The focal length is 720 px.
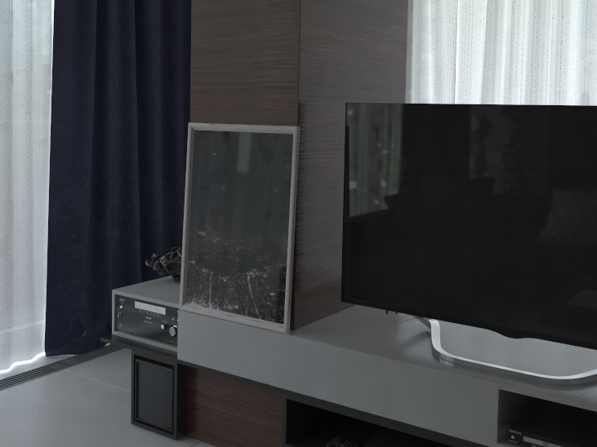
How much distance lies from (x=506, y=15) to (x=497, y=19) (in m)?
0.07

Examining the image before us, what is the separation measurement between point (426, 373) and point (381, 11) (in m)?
1.44

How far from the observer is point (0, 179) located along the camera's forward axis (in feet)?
11.2

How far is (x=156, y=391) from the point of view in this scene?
9.46 feet

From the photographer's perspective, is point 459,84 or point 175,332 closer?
point 175,332

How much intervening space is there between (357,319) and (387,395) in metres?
0.44

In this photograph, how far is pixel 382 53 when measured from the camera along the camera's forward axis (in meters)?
2.84

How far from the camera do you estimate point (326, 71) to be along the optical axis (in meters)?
2.53

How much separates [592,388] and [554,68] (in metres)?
1.84

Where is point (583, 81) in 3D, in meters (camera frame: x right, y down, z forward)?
(1.32, -0.66, 3.24)

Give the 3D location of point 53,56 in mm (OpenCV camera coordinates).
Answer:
(-1202, -820, 3528)

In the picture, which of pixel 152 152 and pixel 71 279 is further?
pixel 152 152

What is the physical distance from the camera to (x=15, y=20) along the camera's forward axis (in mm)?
3407

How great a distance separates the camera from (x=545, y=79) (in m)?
3.40

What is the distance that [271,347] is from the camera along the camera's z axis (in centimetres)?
252

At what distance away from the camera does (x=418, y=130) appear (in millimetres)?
2329

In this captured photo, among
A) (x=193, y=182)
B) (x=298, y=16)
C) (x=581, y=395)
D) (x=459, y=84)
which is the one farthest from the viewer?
(x=459, y=84)

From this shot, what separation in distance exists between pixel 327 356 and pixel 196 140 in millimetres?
927

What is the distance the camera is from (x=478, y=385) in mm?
2094

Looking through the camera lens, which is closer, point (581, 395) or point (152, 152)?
point (581, 395)

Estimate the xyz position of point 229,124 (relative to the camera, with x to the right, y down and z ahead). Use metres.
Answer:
(-0.25, -0.36, 2.57)

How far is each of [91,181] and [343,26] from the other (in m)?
1.88

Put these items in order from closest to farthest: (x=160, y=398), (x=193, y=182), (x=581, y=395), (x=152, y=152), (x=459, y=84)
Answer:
(x=581, y=395) → (x=193, y=182) → (x=160, y=398) → (x=459, y=84) → (x=152, y=152)
